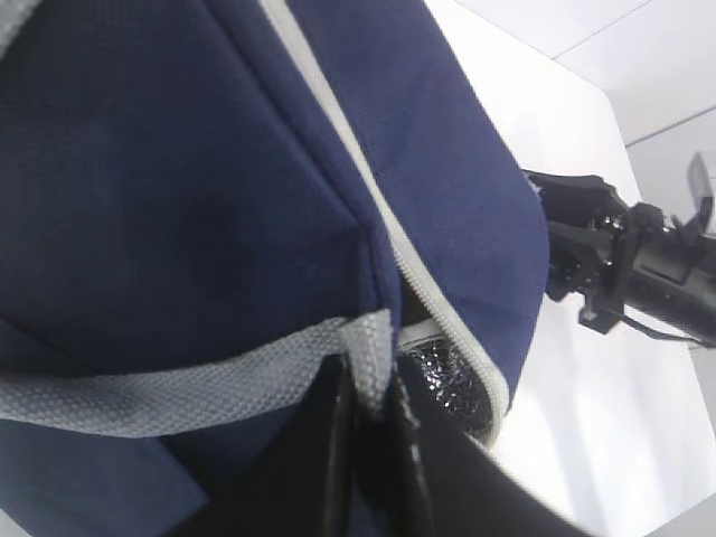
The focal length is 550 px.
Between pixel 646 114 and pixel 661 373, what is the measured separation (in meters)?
0.427

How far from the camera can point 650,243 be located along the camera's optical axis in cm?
36.6

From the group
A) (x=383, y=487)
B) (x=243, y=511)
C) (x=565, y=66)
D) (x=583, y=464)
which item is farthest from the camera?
(x=565, y=66)

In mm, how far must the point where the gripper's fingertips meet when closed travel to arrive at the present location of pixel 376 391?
17

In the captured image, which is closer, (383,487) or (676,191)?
(383,487)

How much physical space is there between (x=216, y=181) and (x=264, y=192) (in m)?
0.010

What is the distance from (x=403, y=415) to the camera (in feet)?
0.319

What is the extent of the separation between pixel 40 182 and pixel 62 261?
0.057ft

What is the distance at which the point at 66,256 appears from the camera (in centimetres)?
11.8

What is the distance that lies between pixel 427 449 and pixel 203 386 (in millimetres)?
56

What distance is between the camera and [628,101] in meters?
0.873

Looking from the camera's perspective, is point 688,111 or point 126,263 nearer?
point 126,263

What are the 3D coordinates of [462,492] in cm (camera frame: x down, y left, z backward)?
(3.3, -1.4, -7.4)

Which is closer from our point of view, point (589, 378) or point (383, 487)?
point (383, 487)

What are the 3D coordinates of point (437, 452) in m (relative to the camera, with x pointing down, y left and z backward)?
(0.031, -0.012, -0.084)

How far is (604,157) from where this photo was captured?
812mm

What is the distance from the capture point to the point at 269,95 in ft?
0.353

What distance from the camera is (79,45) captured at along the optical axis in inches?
4.04

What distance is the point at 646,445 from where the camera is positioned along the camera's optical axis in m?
0.637

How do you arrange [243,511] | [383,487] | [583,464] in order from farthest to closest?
[583,464] > [383,487] > [243,511]

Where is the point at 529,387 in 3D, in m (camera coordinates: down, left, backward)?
(0.127, -0.158, -0.510)

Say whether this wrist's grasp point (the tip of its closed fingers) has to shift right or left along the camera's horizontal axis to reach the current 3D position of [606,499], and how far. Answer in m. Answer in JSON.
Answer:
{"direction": "right", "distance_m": 0.242}

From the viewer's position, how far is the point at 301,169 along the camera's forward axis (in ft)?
0.365

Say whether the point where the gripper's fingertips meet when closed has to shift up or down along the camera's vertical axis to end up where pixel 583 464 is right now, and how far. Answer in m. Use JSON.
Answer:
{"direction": "down", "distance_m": 0.172}

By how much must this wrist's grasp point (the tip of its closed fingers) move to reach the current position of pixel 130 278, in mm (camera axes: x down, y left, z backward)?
(-29, 53, -1)

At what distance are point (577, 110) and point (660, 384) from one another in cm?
38.8

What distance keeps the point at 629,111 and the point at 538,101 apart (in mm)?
286
